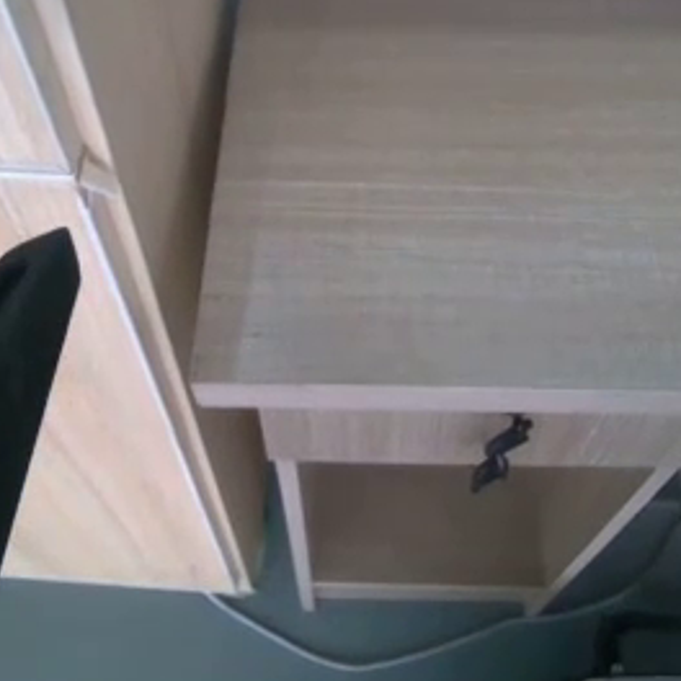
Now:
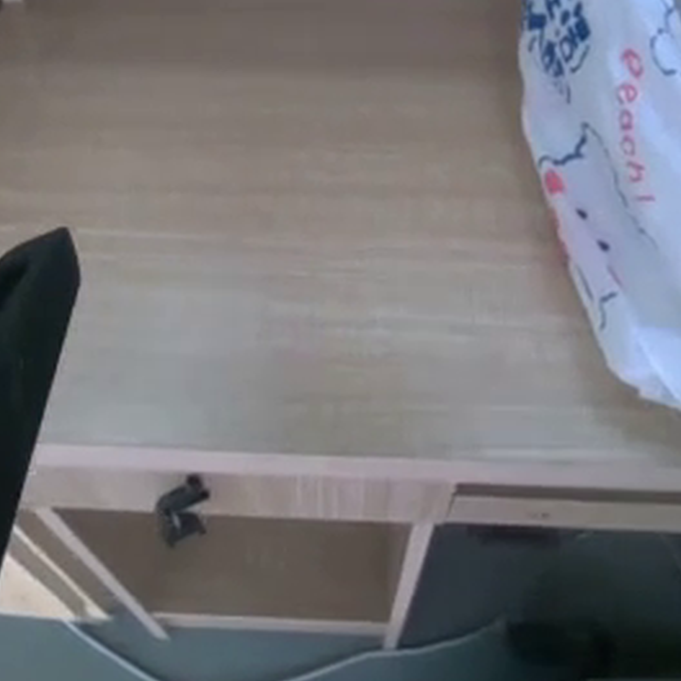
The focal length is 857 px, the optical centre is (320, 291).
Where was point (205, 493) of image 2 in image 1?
[526, 435]
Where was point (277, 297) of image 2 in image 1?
[589, 245]
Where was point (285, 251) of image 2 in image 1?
[584, 202]
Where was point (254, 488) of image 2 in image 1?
[550, 431]
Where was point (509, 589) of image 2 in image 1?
[644, 556]
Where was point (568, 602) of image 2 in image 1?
out of view
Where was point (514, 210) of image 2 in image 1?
out of view
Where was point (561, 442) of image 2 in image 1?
out of view
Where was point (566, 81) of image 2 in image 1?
out of view
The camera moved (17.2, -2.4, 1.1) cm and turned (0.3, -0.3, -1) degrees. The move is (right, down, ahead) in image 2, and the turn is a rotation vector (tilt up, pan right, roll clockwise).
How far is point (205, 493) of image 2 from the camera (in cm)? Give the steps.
Match in image 1: (526, 435)
Lens distortion: small
Without the rotation = (526, 435) rotated by (-0.3, 0.3, 1) degrees = (528, 443)
Disparity in x = 528 − 205 = 323 px
Pixels from centre = 528 − 320 = 208 px
Depth = (focal length × move right − pixels from centre × move ahead) / disparity = (857 × 17.2 − 208 × 1.1) / 323 = (14740.4 − 228.8) / 323 = 14511.6 / 323 = 44.9 cm
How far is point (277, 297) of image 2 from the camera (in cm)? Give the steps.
Match in image 1: (589, 245)
Lens distortion: small
Without the rotation = (589, 245) rotated by (-0.3, 0.3, 1) degrees = (595, 254)
Disparity in x = 595 − 277 = 318 px
Pixels from centre = 595 − 320 = 275 px
Depth = (focal length × move right − pixels from centre × move ahead) / disparity = (857 × 17.2 − 275 × 1.1) / 318 = (14740.4 − 302.5) / 318 = 14437.9 / 318 = 45.4 cm
